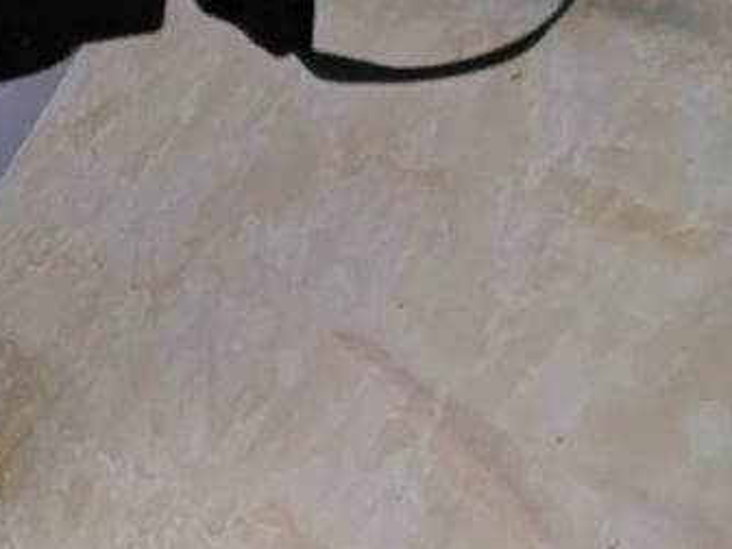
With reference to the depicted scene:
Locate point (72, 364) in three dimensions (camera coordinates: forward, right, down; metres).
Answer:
(0.517, -0.139, 0.042)

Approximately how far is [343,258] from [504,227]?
2.93 inches

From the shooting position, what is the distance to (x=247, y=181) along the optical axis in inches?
18.68

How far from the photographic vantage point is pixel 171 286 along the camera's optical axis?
0.483 meters

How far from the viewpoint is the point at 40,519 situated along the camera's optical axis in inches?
18.75

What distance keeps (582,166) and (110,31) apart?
0.529ft

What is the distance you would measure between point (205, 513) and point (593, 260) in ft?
0.556

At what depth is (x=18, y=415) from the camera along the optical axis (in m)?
0.539

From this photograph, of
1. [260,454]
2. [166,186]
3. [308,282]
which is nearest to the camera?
[260,454]

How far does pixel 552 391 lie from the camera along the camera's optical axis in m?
0.303

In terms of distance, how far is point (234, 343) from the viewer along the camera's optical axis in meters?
0.426

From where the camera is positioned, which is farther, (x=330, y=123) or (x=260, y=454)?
(x=330, y=123)

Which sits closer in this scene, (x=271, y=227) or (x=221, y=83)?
(x=271, y=227)

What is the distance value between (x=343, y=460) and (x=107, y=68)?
391 mm

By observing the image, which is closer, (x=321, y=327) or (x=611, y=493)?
(x=611, y=493)

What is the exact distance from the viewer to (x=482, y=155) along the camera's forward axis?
1.218 ft

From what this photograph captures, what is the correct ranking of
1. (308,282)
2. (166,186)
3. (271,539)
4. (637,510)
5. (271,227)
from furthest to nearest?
(166,186), (271,227), (308,282), (271,539), (637,510)

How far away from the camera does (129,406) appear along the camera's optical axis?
462 millimetres

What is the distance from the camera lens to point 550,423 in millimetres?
298

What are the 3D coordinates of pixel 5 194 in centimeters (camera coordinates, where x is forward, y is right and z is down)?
(69.6, -23.1, -5.2)

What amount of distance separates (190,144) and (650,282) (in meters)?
0.292

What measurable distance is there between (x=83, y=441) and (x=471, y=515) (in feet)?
0.766

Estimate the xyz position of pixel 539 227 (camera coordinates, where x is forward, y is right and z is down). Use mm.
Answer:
(336, 53, -14)
